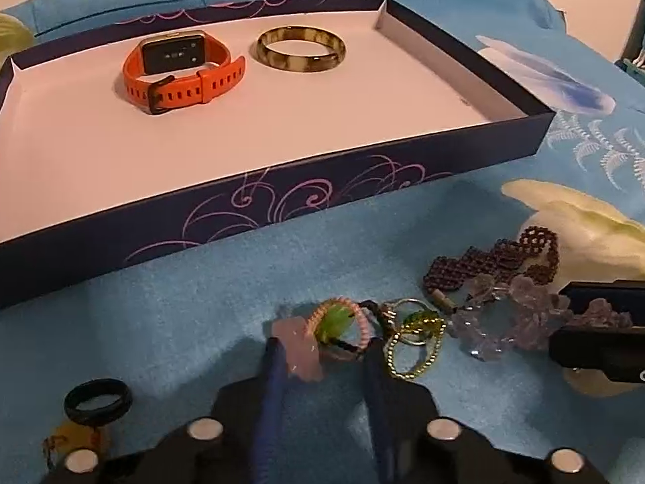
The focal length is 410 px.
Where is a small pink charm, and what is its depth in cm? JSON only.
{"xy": [290, 330], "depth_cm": 13.1}
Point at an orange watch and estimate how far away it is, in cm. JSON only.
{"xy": [190, 49], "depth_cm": 23.0}
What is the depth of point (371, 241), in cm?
16.6
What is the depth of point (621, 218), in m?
0.198
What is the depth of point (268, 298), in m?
0.144
